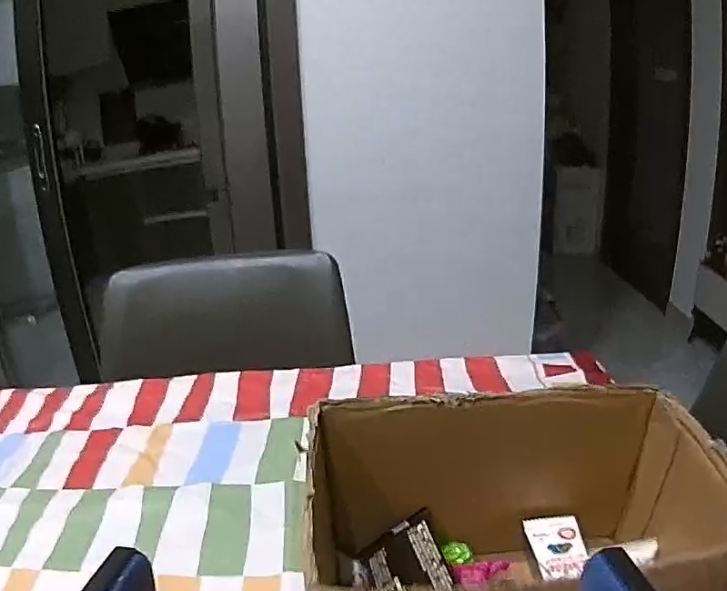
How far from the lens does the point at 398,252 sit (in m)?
1.457

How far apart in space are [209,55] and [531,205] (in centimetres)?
99.8

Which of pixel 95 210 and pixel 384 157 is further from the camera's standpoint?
pixel 95 210

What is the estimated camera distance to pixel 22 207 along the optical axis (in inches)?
58.14

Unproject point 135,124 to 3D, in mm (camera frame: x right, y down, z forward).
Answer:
(-1511, -1203, 3440)

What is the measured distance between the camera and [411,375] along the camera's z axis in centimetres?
67.3

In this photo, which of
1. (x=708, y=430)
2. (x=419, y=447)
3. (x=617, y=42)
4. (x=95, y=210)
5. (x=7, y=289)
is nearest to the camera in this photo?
(x=419, y=447)

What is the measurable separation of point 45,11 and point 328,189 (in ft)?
3.359

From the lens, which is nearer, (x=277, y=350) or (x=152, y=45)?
(x=277, y=350)

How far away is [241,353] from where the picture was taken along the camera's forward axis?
2.587 feet

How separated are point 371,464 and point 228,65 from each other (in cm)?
138.8

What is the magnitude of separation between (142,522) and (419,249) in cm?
111.6

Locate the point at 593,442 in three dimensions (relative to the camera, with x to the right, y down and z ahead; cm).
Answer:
(15.7, 9.5, 34.8)

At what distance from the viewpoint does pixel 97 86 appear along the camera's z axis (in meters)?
3.301

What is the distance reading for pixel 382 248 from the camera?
1450 millimetres

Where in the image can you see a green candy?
(454, 554)

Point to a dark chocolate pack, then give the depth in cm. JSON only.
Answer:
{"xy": [407, 555], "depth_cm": 33.5}

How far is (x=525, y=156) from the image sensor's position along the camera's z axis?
54.08 inches

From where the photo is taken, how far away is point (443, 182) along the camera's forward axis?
139.4 centimetres
